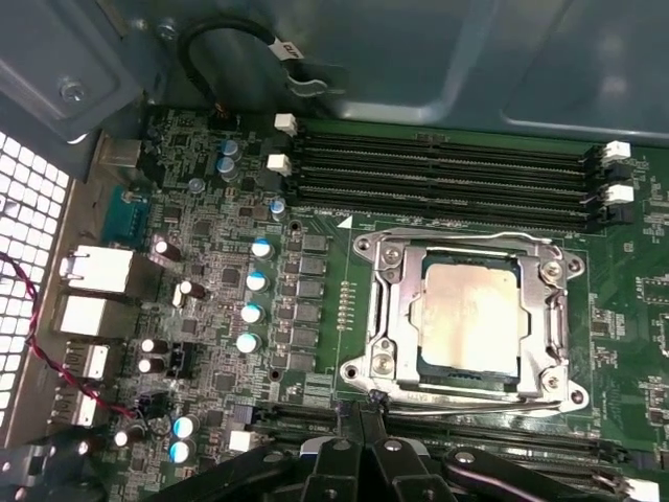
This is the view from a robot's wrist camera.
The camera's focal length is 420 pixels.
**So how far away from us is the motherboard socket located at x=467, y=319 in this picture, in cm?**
The depth is 17.3 cm.

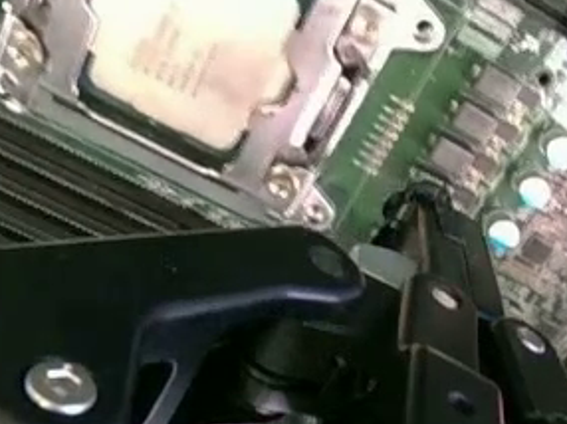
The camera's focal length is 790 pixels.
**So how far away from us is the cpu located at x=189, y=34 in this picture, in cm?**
The depth is 19.3 cm.

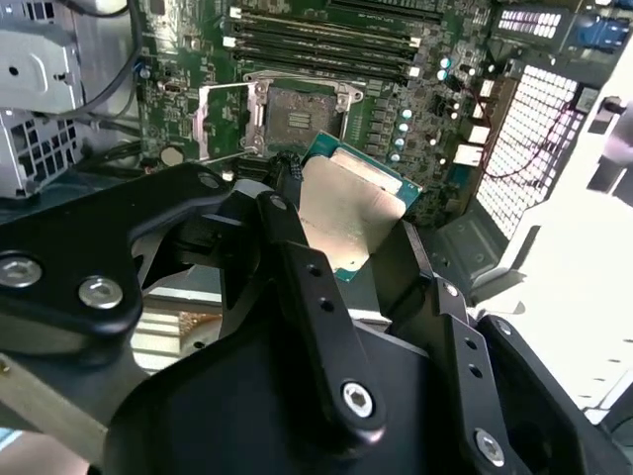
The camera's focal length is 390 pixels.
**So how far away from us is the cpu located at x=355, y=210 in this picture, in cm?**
The depth is 15.3 cm.

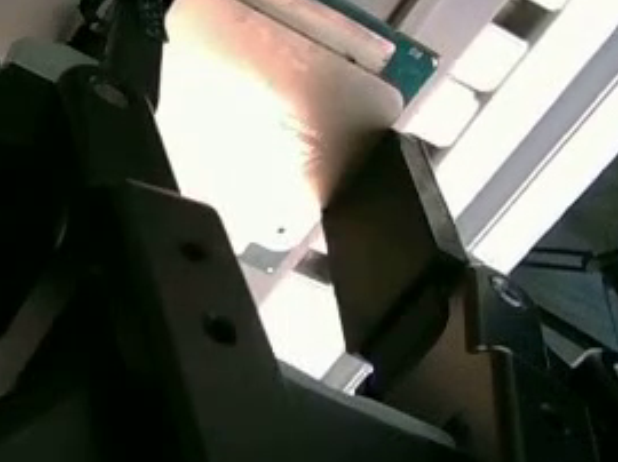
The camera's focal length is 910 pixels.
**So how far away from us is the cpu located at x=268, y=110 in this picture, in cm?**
The depth is 15.0 cm.

